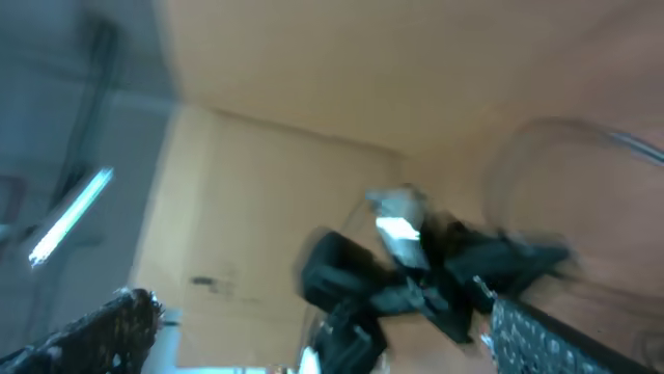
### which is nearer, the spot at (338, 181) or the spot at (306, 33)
the spot at (306, 33)

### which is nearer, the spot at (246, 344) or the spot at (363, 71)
the spot at (363, 71)

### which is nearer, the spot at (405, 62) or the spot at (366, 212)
the spot at (405, 62)

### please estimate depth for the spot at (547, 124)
639 millimetres

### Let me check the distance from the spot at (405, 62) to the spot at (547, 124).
300 millimetres

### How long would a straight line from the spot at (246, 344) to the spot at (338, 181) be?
605 millimetres

